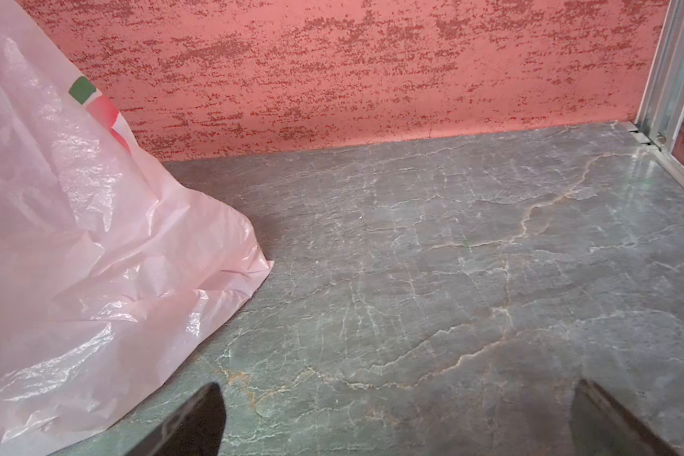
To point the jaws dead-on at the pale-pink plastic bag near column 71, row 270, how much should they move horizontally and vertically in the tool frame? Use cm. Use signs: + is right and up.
(-17.8, -3.3)
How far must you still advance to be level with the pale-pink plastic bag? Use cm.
10.2
